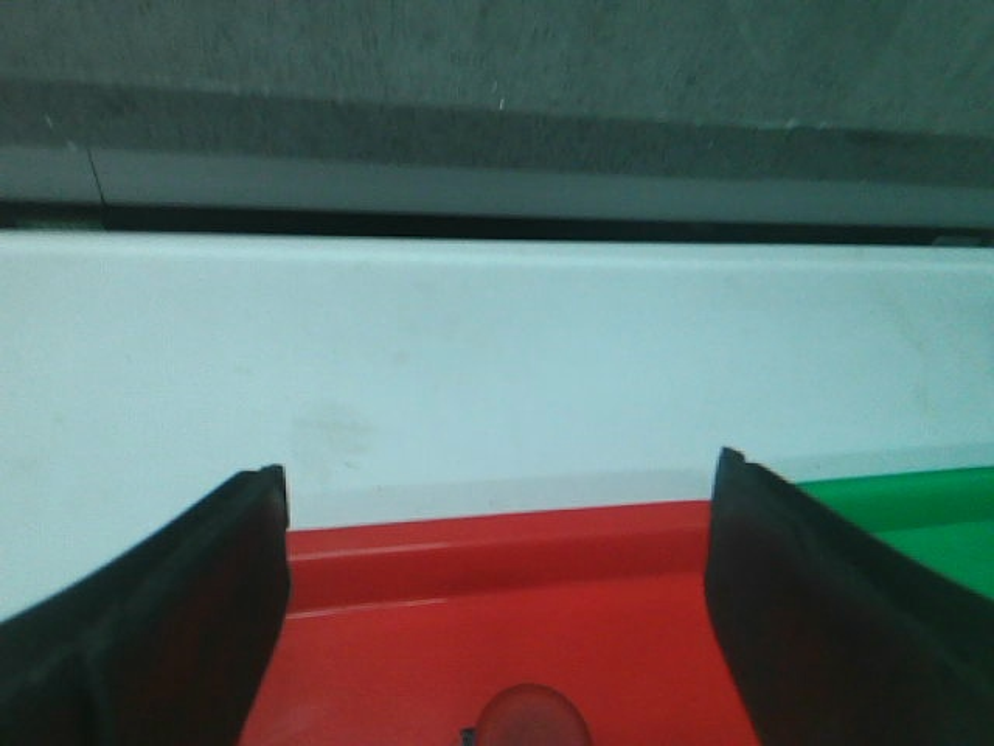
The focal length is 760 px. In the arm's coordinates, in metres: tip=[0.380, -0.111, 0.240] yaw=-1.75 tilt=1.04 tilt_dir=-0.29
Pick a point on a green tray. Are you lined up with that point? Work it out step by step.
Green tray: at (934, 516)
Going straight down, the gripper lands: below the image
Offset right in the image ≈ 0.275 m
Offset up in the image ≈ 0.133 m
Image right, in the arm's axes = (cos(yaw), sin(yaw)) = (cos(-1.75), sin(-1.75)) = (-0.178, -0.984)
Image up, in the arm's axes = (-sin(yaw), cos(yaw)) = (0.984, -0.178)
Move = offset right × image right + offset up × image up = 0.275 × (-0.178, -0.984) + 0.133 × (0.984, -0.178) = (0.082, -0.294) m
Goal = tip + move = (0.380, -0.111) + (0.082, -0.294) = (0.462, -0.405) m
Distance to move = √(0.082² + (-0.294)²) = 0.305 m
Lined up (within 0.02 m)? 0.305 ≥ 0.02, so no
